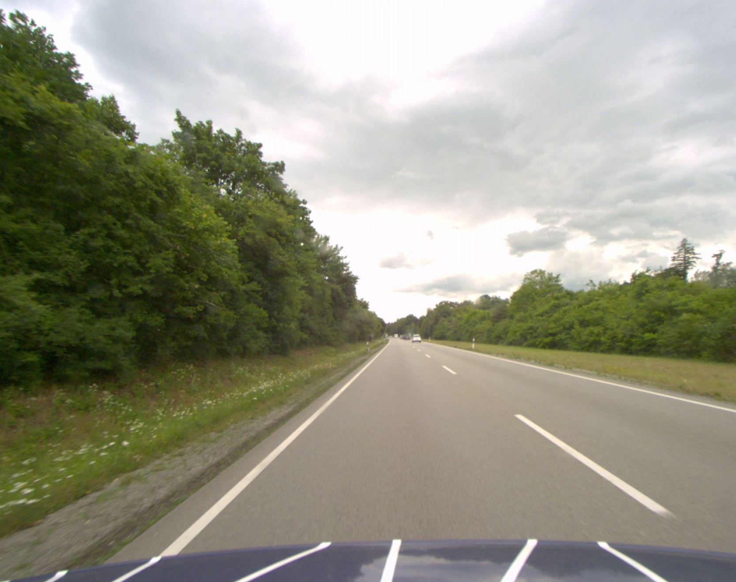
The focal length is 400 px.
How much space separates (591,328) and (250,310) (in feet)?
98.2

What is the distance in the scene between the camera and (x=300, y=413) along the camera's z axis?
891 cm

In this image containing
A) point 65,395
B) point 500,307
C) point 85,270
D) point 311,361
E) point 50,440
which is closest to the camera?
point 50,440

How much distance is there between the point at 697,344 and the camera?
2330cm

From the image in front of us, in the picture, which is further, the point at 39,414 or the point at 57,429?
the point at 39,414

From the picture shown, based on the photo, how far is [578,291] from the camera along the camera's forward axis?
4751cm

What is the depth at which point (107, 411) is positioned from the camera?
847cm

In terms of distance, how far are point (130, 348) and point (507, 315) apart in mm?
68079

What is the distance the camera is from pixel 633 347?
28.5 metres

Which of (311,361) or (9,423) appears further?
(311,361)

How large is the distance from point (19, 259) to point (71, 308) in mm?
1250

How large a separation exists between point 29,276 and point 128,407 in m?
3.23

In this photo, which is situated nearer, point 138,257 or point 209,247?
point 138,257

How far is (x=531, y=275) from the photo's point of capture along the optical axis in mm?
68114

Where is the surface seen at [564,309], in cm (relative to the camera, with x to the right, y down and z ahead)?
(2098, 199, 4115)

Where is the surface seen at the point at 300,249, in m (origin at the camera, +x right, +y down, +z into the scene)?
(-4.55, -2.73, 29.13)

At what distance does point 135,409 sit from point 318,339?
88.3 ft

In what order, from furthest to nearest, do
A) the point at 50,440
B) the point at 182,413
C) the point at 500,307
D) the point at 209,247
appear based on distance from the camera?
the point at 500,307 → the point at 209,247 → the point at 182,413 → the point at 50,440

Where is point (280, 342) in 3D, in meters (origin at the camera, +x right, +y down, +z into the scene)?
(-5.09, 3.18, 24.12)

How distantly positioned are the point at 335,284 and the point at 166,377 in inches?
1160

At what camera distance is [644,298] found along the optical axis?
27.7m

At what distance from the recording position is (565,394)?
9734mm

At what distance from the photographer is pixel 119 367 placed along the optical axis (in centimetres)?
933
